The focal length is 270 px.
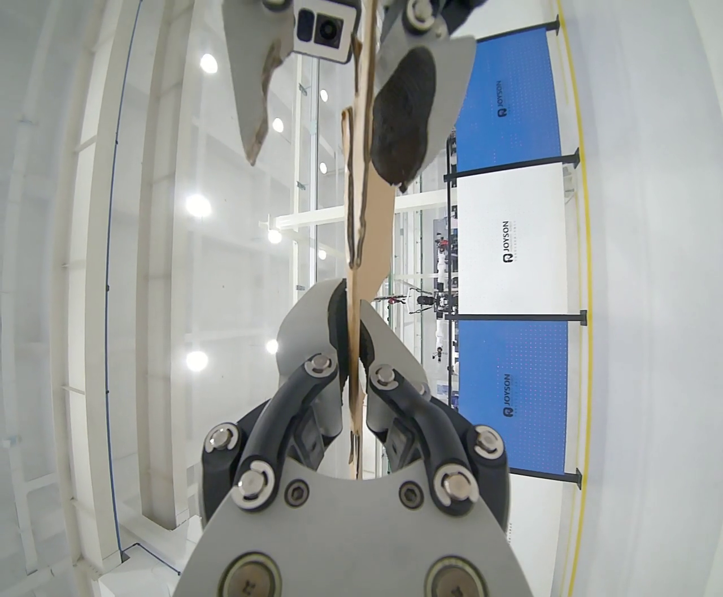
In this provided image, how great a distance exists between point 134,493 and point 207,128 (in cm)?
659.2

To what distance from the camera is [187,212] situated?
4563 millimetres

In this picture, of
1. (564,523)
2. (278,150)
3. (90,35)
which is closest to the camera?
(564,523)

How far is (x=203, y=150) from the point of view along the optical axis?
483.9cm

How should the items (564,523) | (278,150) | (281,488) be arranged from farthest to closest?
(278,150) → (564,523) → (281,488)

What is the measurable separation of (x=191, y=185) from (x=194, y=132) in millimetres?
991

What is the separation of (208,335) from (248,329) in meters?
0.78

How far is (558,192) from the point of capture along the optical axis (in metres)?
2.27

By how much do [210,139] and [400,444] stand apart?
6.37 meters

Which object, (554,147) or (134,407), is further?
(134,407)

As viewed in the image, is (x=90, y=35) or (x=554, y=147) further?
(x=90, y=35)

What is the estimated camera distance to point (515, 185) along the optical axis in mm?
2401

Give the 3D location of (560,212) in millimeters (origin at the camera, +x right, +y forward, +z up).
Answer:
(1810, 2268, 811)

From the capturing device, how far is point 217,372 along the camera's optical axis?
4.98 metres

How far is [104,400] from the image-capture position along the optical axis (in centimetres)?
381.8

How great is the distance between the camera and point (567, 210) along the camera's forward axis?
2.27 metres

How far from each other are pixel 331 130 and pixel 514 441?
6.43 metres

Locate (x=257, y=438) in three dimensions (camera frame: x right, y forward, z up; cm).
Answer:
(-2.5, 7.0, -3.5)

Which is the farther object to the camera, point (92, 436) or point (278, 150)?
point (278, 150)

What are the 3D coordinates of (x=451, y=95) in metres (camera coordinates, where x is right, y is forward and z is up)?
(0.042, 0.111, 0.090)

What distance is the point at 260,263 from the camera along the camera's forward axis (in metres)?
5.61

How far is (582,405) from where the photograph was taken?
2140 millimetres

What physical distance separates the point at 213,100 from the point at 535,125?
5.51 meters
